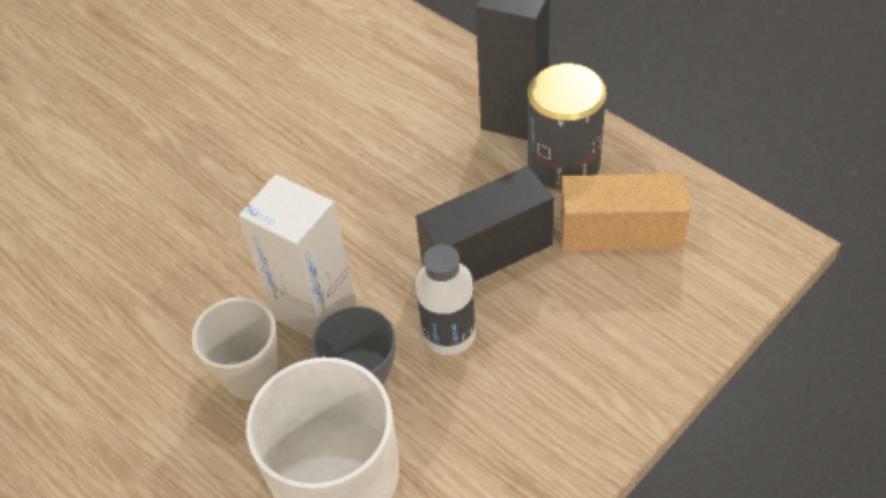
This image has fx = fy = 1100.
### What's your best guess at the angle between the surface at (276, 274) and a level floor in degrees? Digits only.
90

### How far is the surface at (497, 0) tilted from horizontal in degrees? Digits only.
1

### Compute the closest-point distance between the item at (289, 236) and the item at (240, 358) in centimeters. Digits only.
2.5

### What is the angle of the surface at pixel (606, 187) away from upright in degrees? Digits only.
90

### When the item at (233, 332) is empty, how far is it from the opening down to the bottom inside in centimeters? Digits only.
6.8

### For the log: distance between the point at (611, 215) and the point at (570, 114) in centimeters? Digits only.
10.1

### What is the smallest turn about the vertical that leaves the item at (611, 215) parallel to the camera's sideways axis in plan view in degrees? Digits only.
1

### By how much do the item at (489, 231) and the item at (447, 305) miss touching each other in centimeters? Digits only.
1.6

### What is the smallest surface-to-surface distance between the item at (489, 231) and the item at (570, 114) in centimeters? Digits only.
3.6

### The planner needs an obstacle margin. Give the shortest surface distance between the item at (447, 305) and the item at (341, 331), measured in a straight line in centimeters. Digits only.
2.8

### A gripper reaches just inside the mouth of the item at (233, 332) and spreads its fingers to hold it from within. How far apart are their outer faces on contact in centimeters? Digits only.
6.6

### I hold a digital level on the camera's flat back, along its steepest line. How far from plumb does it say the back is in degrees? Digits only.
53

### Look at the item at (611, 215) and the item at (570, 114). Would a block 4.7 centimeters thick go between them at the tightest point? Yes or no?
No

